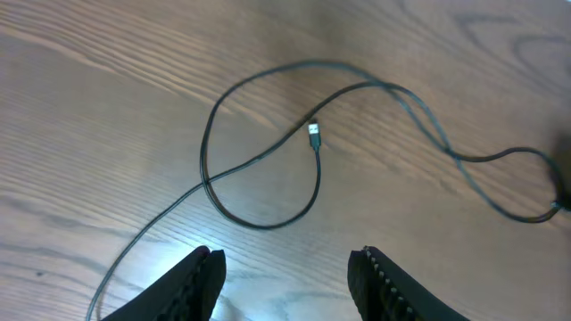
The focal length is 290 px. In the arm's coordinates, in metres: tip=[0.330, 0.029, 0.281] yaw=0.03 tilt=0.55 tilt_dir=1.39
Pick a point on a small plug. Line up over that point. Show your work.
Small plug: at (314, 126)
Going straight down, the gripper lands at: (258, 202)
Offset right in the image ≈ 0.072 m
Offset up in the image ≈ 0.102 m
Image right, in the arm's axes = (cos(yaw), sin(yaw)) = (cos(0.03), sin(0.03)) = (1.000, 0.030)
Image up, in the arm's axes = (-sin(yaw), cos(yaw)) = (-0.030, 1.000)
Move = offset right × image right + offset up × image up = 0.072 × (1.000, 0.030) + 0.102 × (-0.030, 1.000) = (0.069, 0.104) m
New position = tip + move = (0.330, 0.029) + (0.069, 0.104) = (0.399, 0.133) m
Length of the move = √(0.069² + 0.104²) = 0.125 m
Already lined up (within 0.02 m)? 0.125 ≥ 0.02, so no
